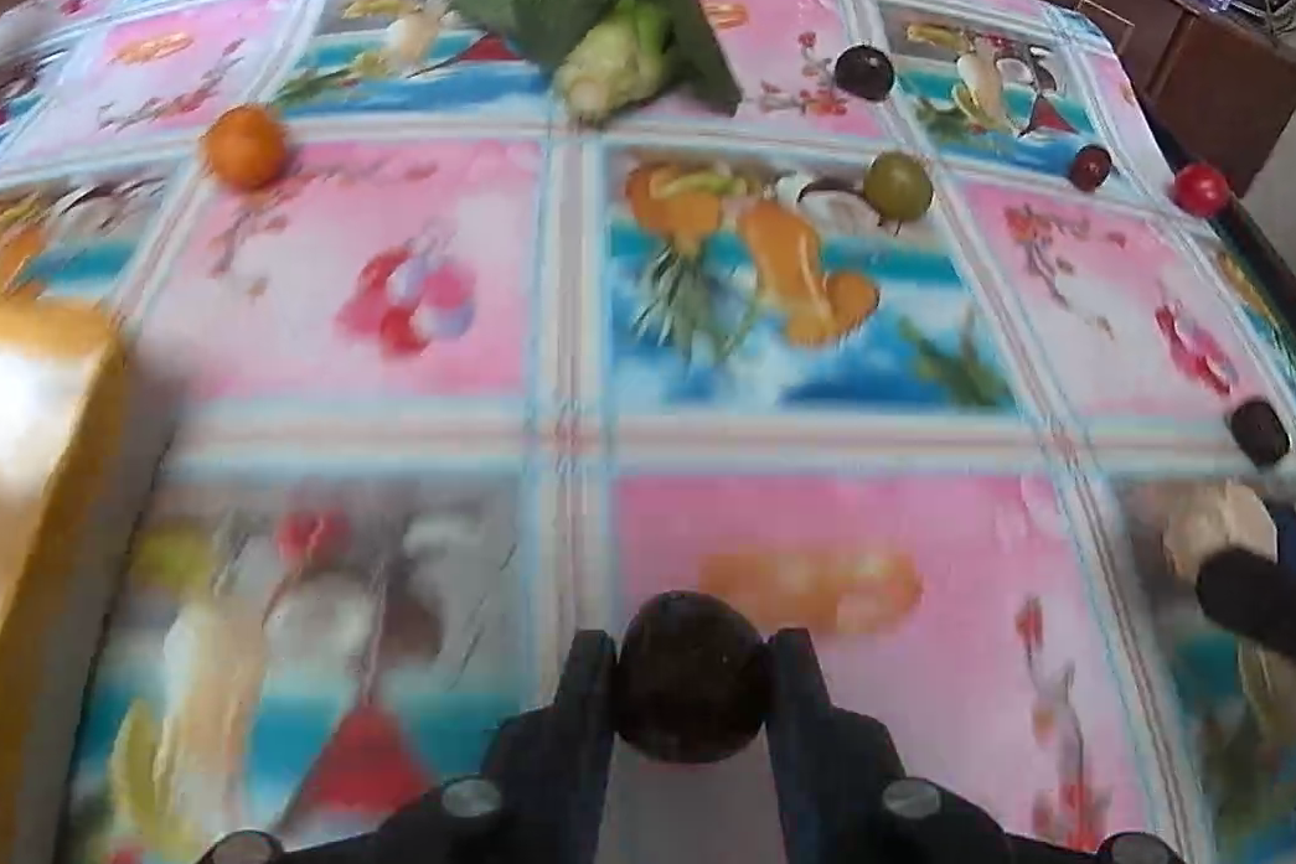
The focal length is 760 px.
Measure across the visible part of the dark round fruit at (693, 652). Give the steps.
Real size ≈ 2.8 cm
Edges: (693, 591), (693, 764)
Size in the image = 764 - 591 = 173 px
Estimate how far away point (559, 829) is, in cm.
7.6
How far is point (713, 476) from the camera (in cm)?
18.6
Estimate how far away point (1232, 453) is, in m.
0.23
